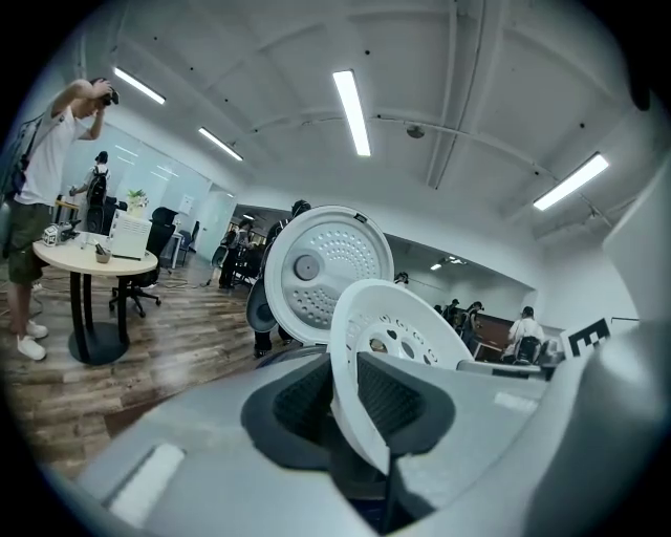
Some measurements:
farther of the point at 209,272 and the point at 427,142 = the point at 209,272
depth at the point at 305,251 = 0.26 m
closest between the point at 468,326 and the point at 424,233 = the point at 424,233
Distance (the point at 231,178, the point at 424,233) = 5.41 m
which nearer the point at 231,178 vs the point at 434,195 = the point at 434,195
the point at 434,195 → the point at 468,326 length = 3.20 m
